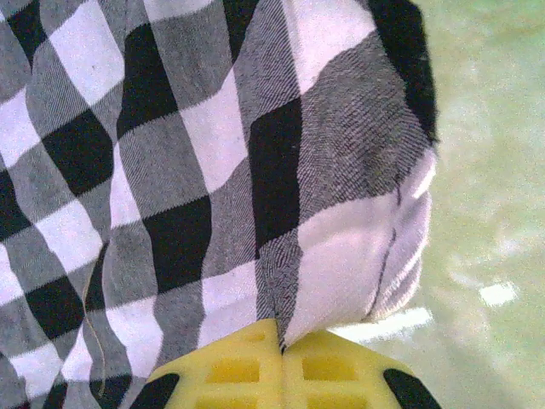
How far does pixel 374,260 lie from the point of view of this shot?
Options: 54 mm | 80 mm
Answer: 80 mm
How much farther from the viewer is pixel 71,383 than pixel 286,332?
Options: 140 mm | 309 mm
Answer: 140 mm
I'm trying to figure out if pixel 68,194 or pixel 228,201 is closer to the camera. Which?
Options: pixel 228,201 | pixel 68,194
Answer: pixel 228,201
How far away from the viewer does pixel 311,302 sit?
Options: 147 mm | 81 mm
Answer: 81 mm
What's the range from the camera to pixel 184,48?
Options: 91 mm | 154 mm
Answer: 154 mm
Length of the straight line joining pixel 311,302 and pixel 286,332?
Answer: 9 mm.
